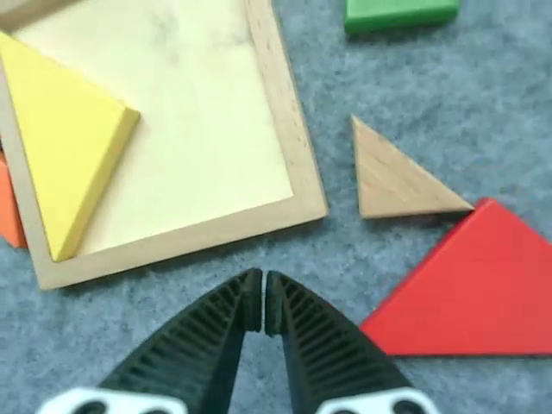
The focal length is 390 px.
**Question:** How much farther than pixel (210, 345) is pixel (310, 90) from the camera (mm)? A rough figure will do. Use a full sentence.
**Answer:** How much farther pixel (310, 90) is than pixel (210, 345) from the camera: 48 mm.

**Question:** Could you estimate how far pixel (193, 394) is from the camera (mm)? A rough figure will do. Use a full sentence.
**Answer:** The distance between the lens and pixel (193, 394) is 76 mm.

**Question:** How far away does pixel (233, 187) sit from the point where this was shot (mm)? A rough figure will do. Use a full sentence.
**Answer:** Seen from the camera, pixel (233, 187) lies at a depth of 143 mm.

**Question:** Range to pixel (384, 373) (mm)? A rough figure will do. Use a full sentence.
**Answer:** The camera is separated from pixel (384, 373) by 84 mm.

**Question:** Tell me whether pixel (97, 73) is closer to the camera than pixel (435, 28). Answer yes or no.
**Answer:** No

